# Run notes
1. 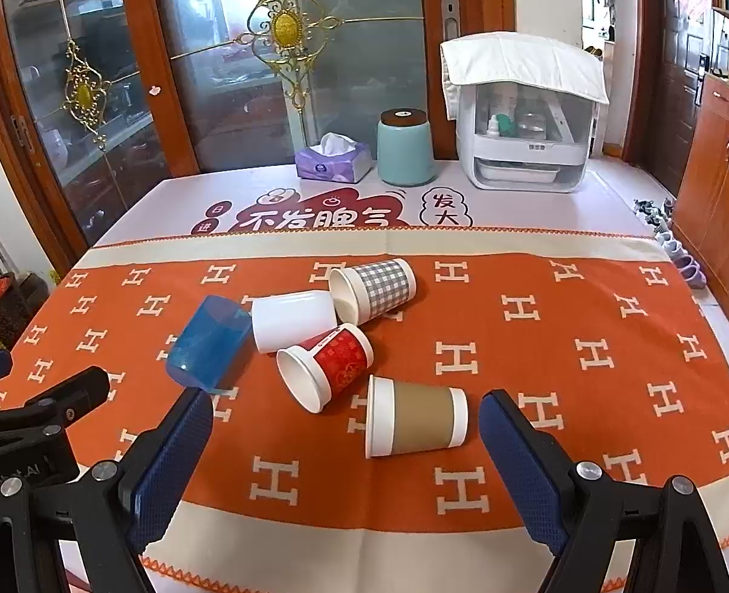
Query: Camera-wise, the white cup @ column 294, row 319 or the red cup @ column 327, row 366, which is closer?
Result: red cup
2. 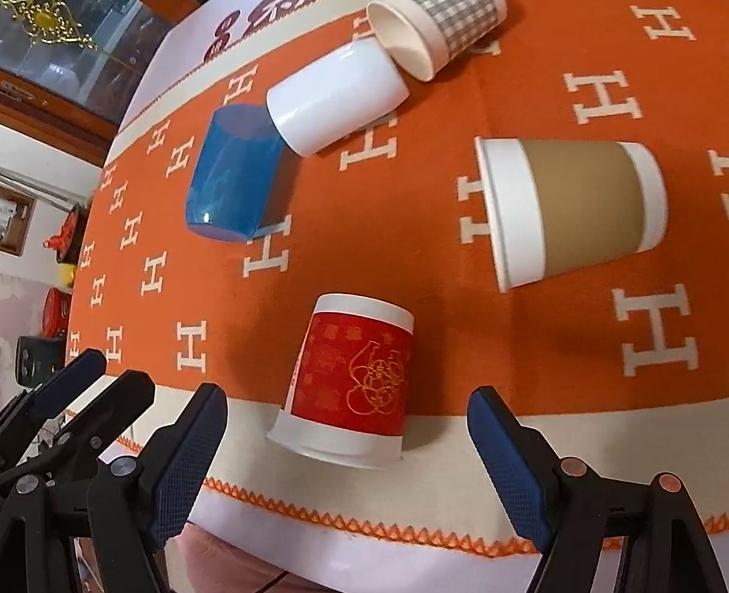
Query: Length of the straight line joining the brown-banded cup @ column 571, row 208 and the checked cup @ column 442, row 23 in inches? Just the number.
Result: 6.3
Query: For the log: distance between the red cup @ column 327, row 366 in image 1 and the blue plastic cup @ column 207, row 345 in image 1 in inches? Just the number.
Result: 5.8
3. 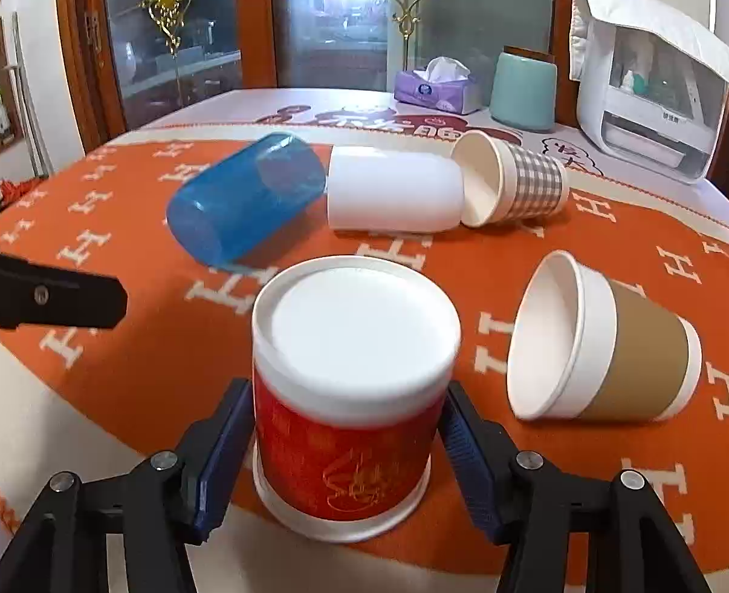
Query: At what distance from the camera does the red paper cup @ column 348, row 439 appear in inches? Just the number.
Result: 3.2
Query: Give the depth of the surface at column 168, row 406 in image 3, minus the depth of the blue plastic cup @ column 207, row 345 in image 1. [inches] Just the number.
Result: -8.9
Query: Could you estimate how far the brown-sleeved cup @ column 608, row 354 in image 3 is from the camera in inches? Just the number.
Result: 4.6
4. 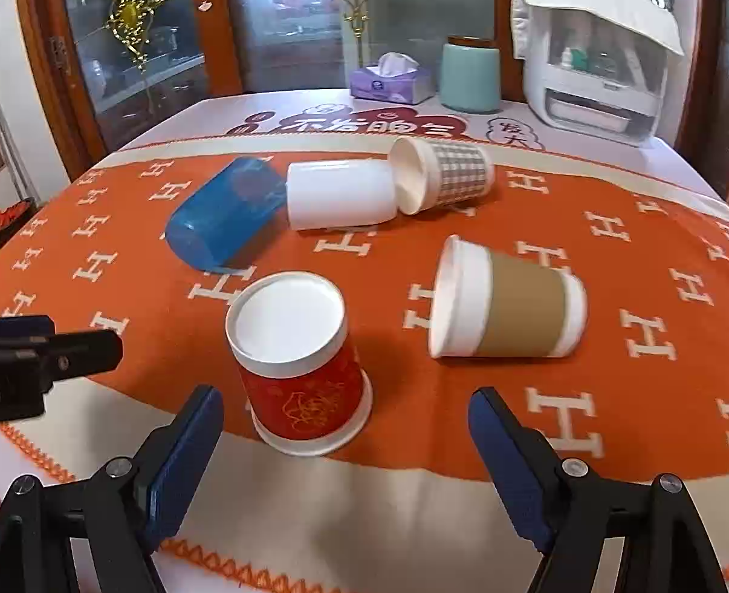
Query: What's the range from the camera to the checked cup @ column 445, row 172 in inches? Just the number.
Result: 12.3
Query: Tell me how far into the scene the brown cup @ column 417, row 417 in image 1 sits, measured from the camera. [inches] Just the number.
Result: 11.8
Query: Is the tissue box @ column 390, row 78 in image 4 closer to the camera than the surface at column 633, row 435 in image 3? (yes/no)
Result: No.
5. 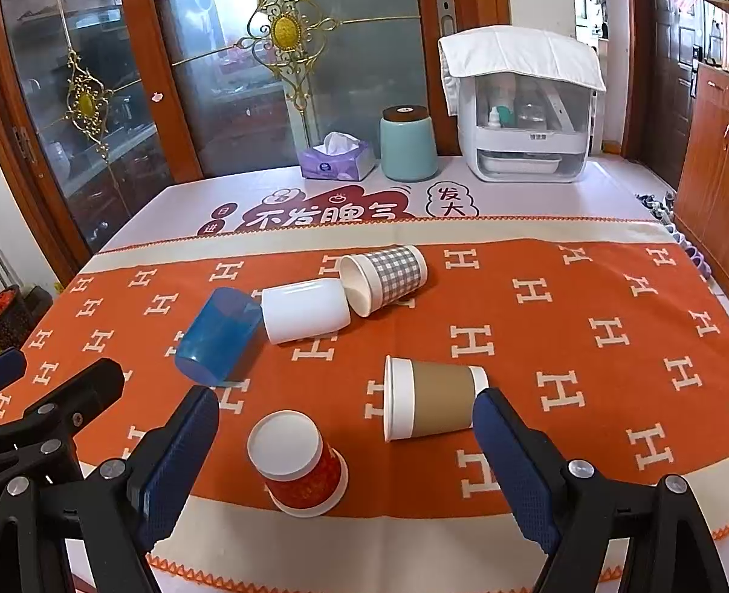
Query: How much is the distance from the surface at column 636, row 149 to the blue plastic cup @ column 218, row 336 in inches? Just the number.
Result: 149.6
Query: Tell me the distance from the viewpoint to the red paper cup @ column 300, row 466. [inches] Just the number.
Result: 9.2
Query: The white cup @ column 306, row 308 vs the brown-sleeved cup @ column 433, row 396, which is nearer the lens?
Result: brown-sleeved cup
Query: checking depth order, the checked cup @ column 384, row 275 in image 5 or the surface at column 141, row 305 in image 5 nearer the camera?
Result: checked cup @ column 384, row 275 in image 5
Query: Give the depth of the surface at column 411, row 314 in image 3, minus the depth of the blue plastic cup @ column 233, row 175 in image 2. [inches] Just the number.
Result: -6.5
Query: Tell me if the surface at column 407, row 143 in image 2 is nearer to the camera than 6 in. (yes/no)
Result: No.
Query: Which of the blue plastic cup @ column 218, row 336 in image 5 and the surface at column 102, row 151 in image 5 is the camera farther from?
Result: surface at column 102, row 151 in image 5
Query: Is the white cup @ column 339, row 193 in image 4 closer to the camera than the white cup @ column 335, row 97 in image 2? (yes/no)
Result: No.
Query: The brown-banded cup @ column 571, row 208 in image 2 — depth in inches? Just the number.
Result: 5.3
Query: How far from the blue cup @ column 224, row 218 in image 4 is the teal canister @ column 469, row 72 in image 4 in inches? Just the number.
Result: 20.0
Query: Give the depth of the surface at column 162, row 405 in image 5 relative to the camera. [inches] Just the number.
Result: 14.7
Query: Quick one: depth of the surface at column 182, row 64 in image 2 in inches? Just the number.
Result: 19.7
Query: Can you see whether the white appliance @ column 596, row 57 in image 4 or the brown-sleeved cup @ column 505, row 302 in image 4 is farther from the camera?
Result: white appliance
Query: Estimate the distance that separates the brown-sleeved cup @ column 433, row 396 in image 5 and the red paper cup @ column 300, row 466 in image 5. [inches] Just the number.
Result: 4.7
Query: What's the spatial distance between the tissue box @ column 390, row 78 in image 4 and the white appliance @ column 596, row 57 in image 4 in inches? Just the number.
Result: 15.4
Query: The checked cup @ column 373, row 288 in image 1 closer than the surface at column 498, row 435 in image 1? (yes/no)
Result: No.
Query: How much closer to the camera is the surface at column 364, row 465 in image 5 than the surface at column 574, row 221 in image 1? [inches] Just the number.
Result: 11.3
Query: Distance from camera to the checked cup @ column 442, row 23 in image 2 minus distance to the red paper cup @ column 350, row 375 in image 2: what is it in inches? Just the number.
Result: 1.0
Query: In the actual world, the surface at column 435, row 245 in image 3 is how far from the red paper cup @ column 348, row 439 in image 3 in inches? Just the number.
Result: 7.9
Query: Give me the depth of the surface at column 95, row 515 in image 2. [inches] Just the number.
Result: 2.1
